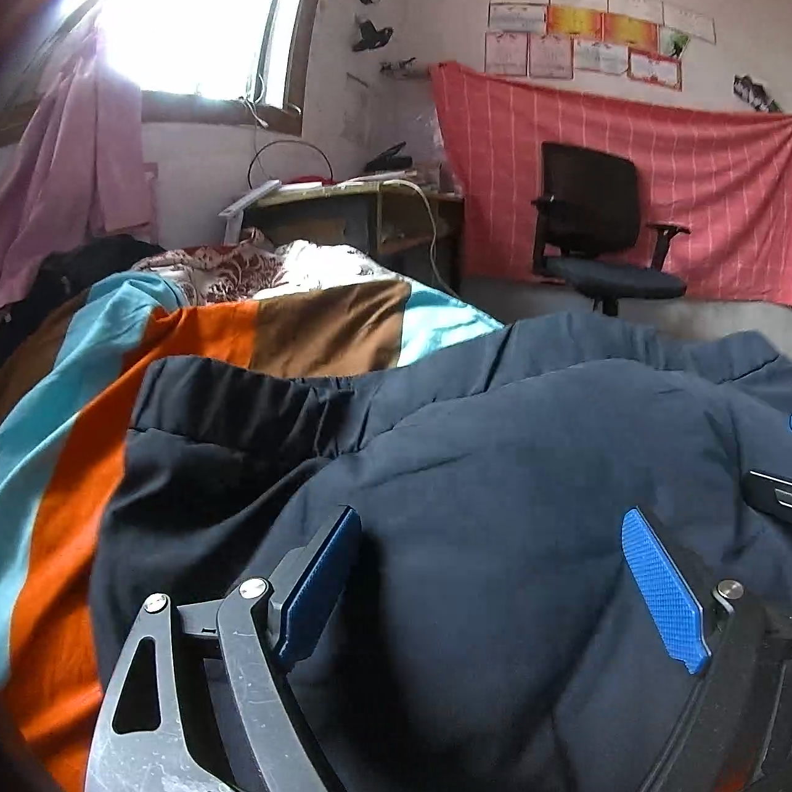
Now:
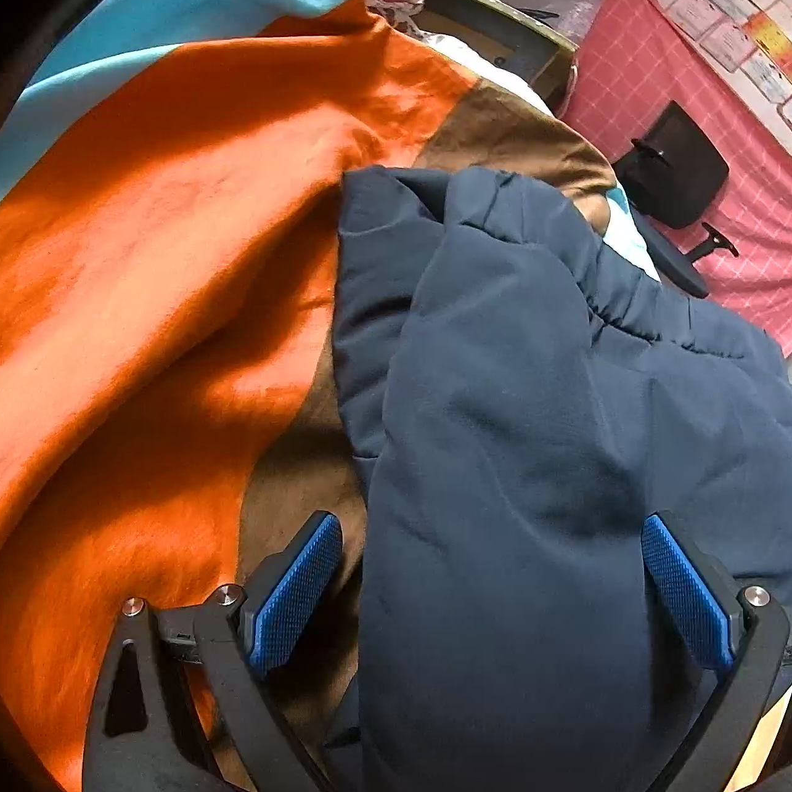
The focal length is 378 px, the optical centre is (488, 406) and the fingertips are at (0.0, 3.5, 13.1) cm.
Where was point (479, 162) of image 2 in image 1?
[284, 364]
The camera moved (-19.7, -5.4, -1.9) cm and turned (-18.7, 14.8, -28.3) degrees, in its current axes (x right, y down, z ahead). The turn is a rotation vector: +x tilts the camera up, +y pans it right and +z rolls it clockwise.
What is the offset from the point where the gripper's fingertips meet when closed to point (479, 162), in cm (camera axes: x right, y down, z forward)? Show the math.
Match in image 1: (284, 364)
Lens distortion: too large to triangulate
Estimated depth ≈ 24.3 cm
Right of the camera ≈ -0.7 cm
Down from the camera ≈ -18.5 cm
From the fingertips = (right, down, depth) − fingertips = (-0.7, -18.5, 24.3) − (0.0, 3.5, 13.1) = (-0.7, -22.0, 11.2) cm
Would closing now pinch that exact spot? no
